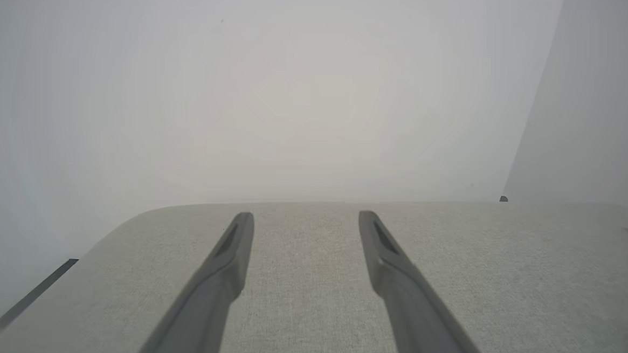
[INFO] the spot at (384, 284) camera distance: 7.8 cm
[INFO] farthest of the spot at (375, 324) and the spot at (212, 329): the spot at (375, 324)
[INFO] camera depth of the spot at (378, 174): 76.0 cm
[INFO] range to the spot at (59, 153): 71.0 cm
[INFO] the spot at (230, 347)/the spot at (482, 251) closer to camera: the spot at (230, 347)
